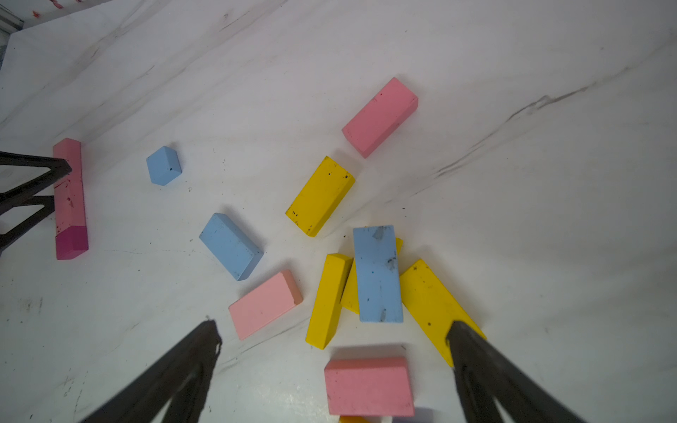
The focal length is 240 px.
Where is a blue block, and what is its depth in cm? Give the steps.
Pixel: (377, 274)
Edge pixels: (356, 277), (399, 273)
Span in the image = sqrt((399 - 356)^2 + (277 - 273)^2) = 43 px
Real span ≈ 2.9 cm
Distance = focal length * real span / span in the image = 240 * 2.9 / 43 = 16.2 cm
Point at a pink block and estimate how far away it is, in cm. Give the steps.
Pixel: (367, 384)
Edge pixels: (326, 390), (410, 386)
Span in the image = sqrt((410 - 326)^2 + (390 - 386)^2) = 84 px
Real span ≈ 6.0 cm
Distance = focal length * real span / span in the image = 240 * 6.0 / 84 = 17.1 cm
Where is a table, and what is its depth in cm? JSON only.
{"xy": [513, 55], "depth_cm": 19.0}
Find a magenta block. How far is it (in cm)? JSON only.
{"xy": [71, 243], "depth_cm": 27.9}
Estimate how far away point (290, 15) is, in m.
0.260
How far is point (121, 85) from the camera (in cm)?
32.4
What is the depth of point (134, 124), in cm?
30.4
